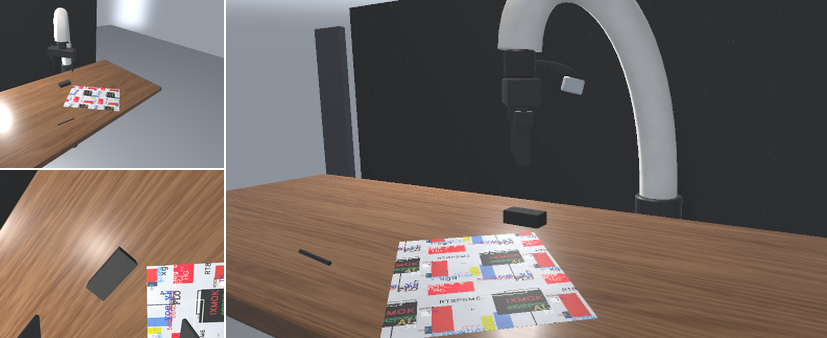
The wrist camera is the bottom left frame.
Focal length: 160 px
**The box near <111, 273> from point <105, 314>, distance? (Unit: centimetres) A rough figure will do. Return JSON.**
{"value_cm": 8}

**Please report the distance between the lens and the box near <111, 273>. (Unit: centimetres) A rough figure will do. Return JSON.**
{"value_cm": 21}

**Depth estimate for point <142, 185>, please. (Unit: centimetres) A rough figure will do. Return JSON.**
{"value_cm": 20}

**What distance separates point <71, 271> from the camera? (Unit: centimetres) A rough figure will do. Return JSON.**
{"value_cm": 23}

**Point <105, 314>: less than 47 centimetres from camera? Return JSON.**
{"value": true}

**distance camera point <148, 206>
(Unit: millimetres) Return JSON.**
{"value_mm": 208}

